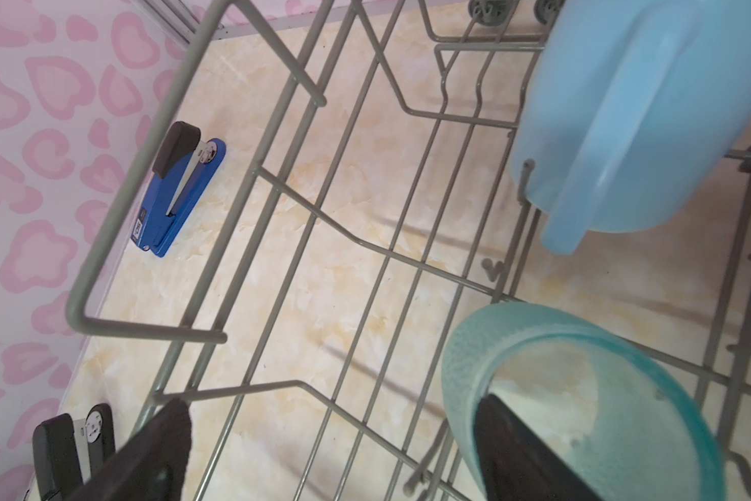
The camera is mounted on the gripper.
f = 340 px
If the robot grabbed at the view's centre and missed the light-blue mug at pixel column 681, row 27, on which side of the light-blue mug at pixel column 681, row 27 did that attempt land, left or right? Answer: left
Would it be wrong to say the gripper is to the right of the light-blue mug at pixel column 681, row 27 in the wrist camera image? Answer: yes
